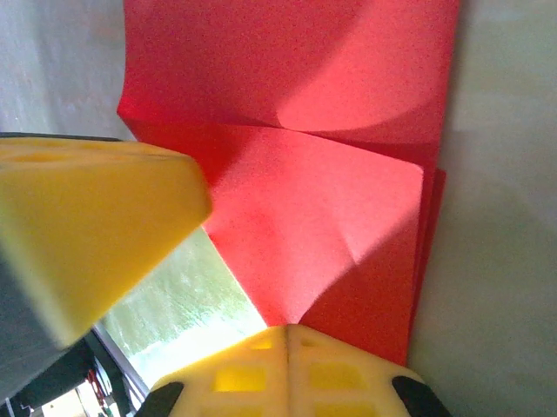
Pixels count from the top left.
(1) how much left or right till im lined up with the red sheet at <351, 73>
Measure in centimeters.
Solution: right 1.1 centimeters
